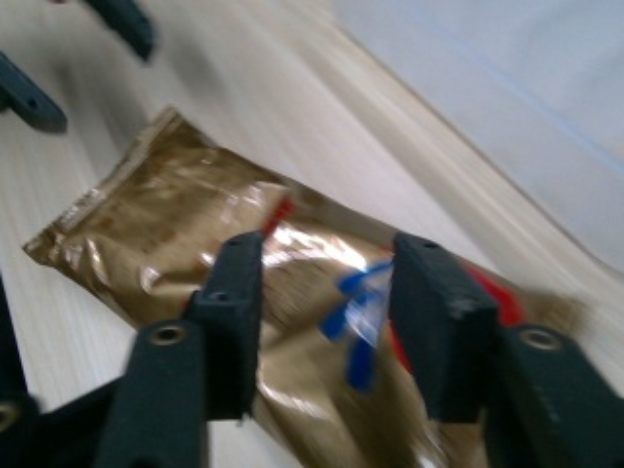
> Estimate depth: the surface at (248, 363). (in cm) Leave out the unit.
7.2
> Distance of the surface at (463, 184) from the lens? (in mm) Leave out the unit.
190
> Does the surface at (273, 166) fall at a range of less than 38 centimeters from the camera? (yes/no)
yes
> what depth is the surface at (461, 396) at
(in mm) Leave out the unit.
75
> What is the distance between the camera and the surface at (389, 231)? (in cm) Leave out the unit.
16.4
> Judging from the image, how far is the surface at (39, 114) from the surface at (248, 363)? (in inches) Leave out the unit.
5.5
